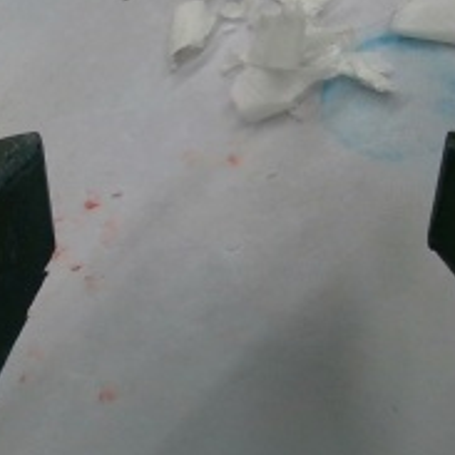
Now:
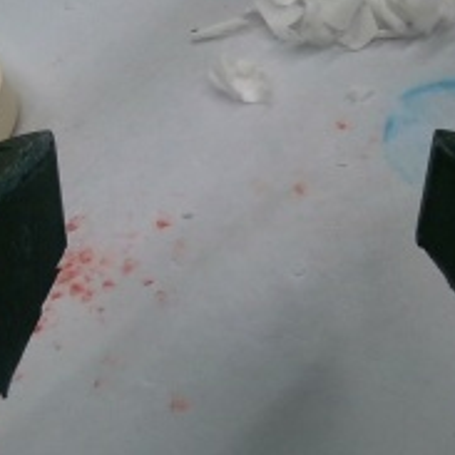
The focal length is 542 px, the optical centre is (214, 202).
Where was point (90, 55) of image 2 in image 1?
[17, 31]
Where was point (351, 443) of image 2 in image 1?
[287, 425]
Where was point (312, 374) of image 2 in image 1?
[246, 354]
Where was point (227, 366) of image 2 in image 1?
[158, 352]
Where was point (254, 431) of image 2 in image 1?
[186, 419]
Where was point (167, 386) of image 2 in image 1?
[96, 377]
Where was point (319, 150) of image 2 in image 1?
[254, 117]
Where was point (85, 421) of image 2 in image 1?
[10, 419]
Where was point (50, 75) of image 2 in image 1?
out of view
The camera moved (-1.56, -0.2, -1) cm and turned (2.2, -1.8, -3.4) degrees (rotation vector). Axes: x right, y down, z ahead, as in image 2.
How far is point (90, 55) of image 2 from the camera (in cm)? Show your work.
Match in image 1: (17, 31)
Lens distortion: small
With the camera's turn undone = (17, 31) rotated by (-2.2, 1.8, 3.4) degrees = (48, 45)
Shift in x = 48 - 90 = -42 px
Pixels from centre = 48 - 214 = -166 px
Depth = (focal length * move right - pixels from centre * move ahead) / shift = (542 * (-1.56) - (-166) * (-1)) / (-42) = (-845.52 - 166) / (-42) = -1011.52 / (-42) = 24.1 cm
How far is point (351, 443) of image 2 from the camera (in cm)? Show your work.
Match in image 1: (287, 425)
Lens distortion: small
With the camera's turn undone = (287, 425) rotated by (-2.2, 1.8, 3.4) degrees = (292, 455)
Shift in x = 292 - 351 = -59 px
Pixels from centre = 292 - 214 = 78 px
Depth = (focal length * move right - pixels from centre * move ahead) / shift = (542 * (-1.56) - 78 * (-1)) / (-59) = (-845.52 - (-78)) / (-59) = -767.52 / (-59) = 13.0 cm
